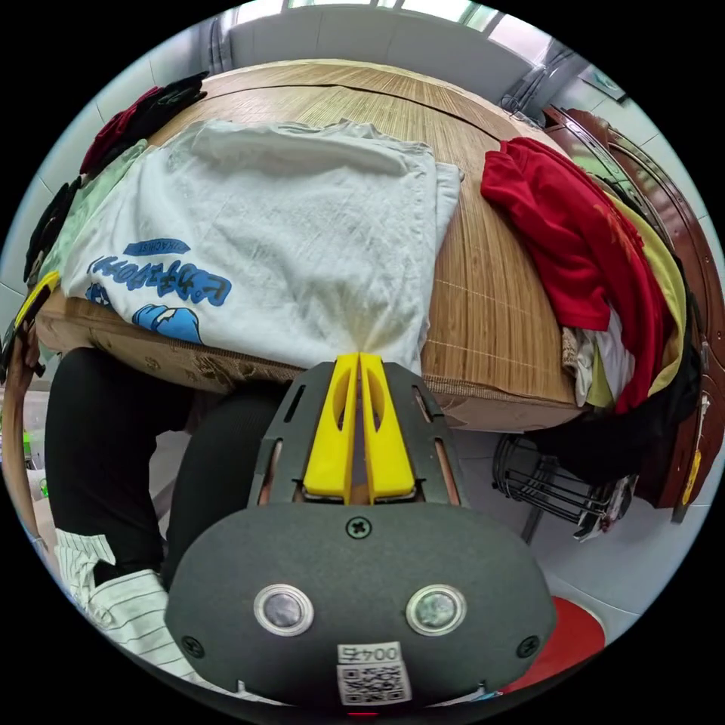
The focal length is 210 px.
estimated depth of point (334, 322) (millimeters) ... 199
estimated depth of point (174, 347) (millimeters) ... 183
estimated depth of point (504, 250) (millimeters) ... 274
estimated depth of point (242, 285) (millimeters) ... 194
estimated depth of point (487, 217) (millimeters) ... 280
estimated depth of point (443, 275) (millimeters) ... 247
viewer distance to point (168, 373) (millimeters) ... 239
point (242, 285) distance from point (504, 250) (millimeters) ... 391
